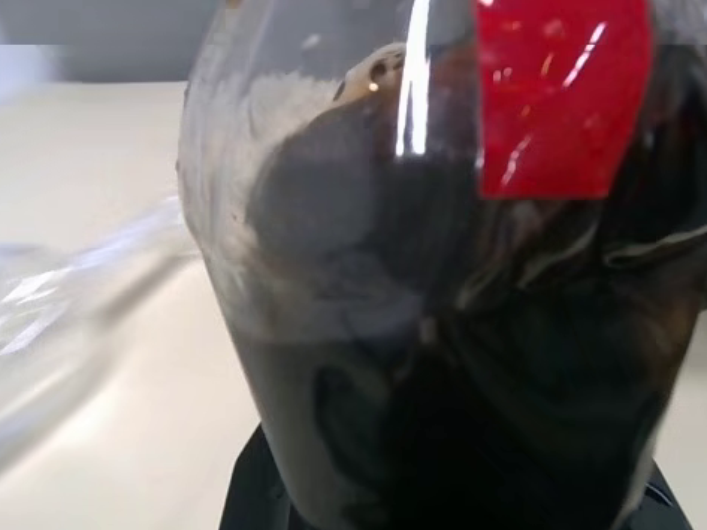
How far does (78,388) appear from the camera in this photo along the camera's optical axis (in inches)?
10.17

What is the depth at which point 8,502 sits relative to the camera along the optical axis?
21.0cm

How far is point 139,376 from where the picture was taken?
0.261 meters

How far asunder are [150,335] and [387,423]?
247 mm

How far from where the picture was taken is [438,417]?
2.45 inches

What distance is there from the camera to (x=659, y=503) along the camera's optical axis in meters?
0.068

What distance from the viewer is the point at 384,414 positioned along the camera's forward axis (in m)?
0.062

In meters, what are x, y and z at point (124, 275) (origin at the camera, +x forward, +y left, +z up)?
(0.332, 0.128, -0.006)

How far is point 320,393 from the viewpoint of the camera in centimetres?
6.5

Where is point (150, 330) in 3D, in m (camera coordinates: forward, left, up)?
(0.289, 0.099, -0.032)

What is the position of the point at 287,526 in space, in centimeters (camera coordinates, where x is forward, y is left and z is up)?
(6.4, 0.7, -2.9)

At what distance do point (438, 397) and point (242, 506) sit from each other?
25 mm

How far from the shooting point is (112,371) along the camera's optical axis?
0.876 feet

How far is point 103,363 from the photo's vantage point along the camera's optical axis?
27.2cm
